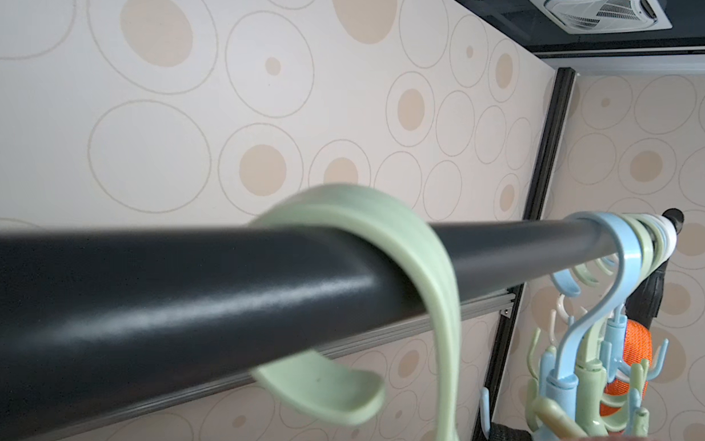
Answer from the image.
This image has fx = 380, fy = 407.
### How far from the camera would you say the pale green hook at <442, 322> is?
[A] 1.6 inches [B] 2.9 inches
[B] 2.9 inches

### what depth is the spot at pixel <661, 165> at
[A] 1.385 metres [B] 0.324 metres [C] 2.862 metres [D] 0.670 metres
[D] 0.670 metres

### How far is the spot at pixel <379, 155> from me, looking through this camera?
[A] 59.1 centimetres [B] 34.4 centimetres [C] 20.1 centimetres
[A] 59.1 centimetres

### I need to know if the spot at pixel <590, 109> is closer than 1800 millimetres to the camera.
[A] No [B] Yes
[B] Yes

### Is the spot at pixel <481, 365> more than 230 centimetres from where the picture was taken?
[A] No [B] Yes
[A] No

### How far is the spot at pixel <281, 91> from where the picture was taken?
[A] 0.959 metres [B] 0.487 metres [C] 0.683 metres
[B] 0.487 metres

